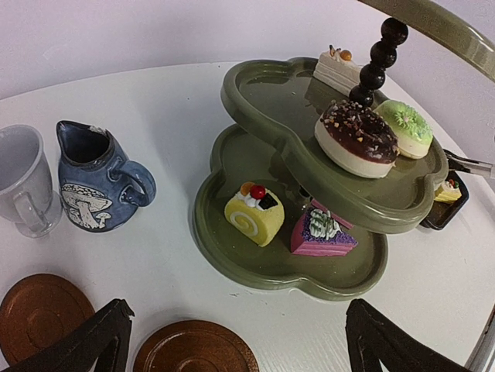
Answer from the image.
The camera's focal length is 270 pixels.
Operator: gap between jaw tips and the green cake at (406, 128), in mm?
Robot: Approx. 207 millimeters
Operator: sideways + vertical offset from gripper axis to the brown saucer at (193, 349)
Give it in mm.
Robot: Left by 41 millimeters, then down by 129 millimeters
Operator: How should I move, left or right, to get my gripper in line with the pale cup?
Robot: Left
Operator: What's the forward offset of the chocolate cake at (356, 139) from the fingertips along the tool axis, in mm?
Robot: Approx. 101 millimeters
Operator: In the direction the gripper is pointing, how far off is the pale cup, in mm?
Robot: Approx. 83 millimeters
Operator: Please report the distance between the fingertips and the yellow roll. Give it in mm.
Robot: Approx. 161 millimeters
Operator: Does the robot need to move its hand up or down, as its camera sees things, to point at the white slice at (338, 68)?
Robot: Up
